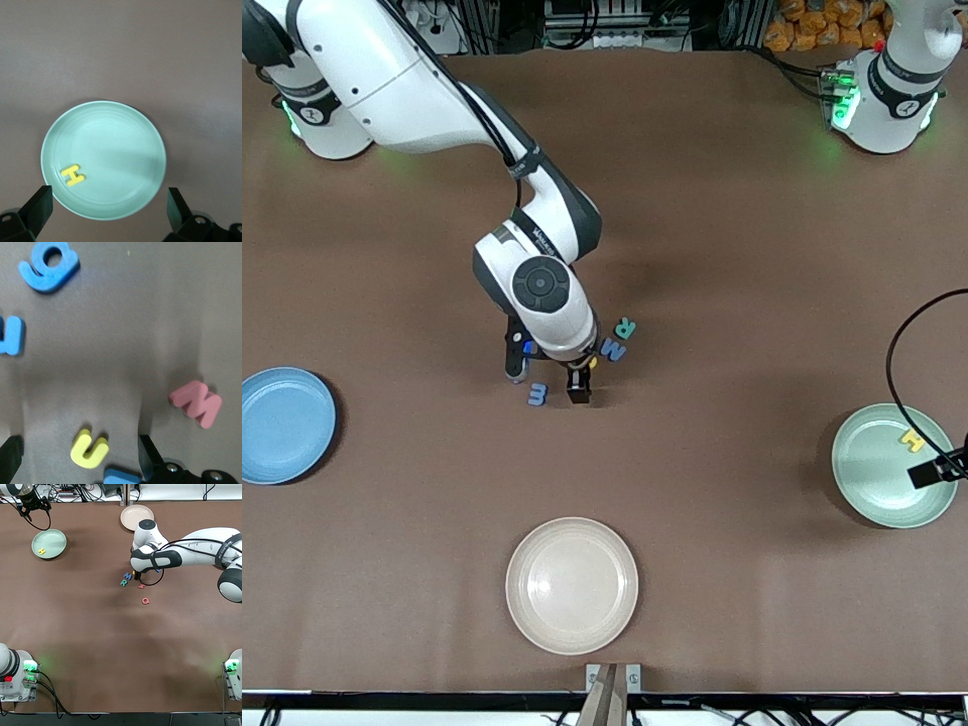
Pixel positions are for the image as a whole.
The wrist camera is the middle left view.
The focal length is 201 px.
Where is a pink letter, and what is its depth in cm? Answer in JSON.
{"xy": [196, 403], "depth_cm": 13.9}
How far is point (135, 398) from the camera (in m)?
0.146
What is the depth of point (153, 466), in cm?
11.3
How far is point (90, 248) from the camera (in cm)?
12.3
